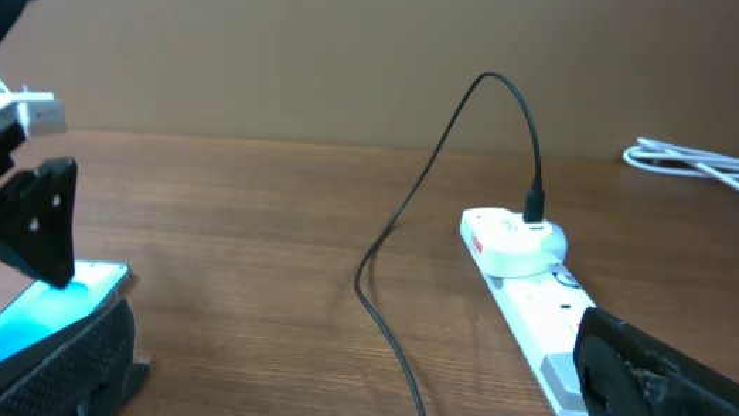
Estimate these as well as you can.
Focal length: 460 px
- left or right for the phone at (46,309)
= left
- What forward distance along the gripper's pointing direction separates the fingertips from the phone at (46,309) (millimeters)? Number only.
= 187
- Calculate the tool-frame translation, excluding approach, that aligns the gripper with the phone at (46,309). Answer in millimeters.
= 229 left and 168 down
